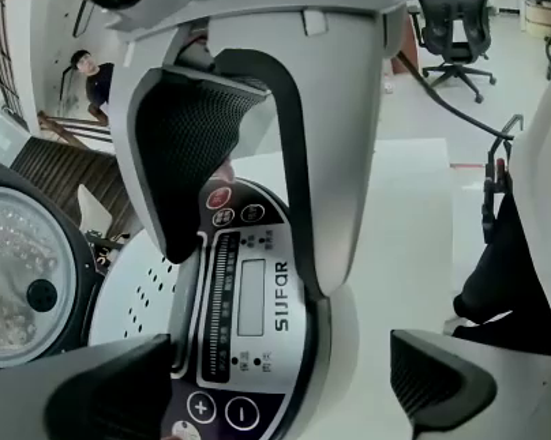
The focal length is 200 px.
The surface at <278, 304>: less than 5.4 cm from camera?
A: Yes
B: No
Answer: B: No
What depth would a depth sensor at the camera report for the glossy dark oval control panel @ <242, 313>?
A: 19.8 cm
B: 9.3 cm
C: 13.5 cm
Answer: B: 9.3 cm
i need the depth for the surface at <299, 282>
A: 6.6 cm
B: 9.7 cm
Answer: B: 9.7 cm
Depth to the surface at <153, 224>, please.
A: 11.0 cm
B: 7.2 cm
C: 4.6 cm
Answer: A: 11.0 cm
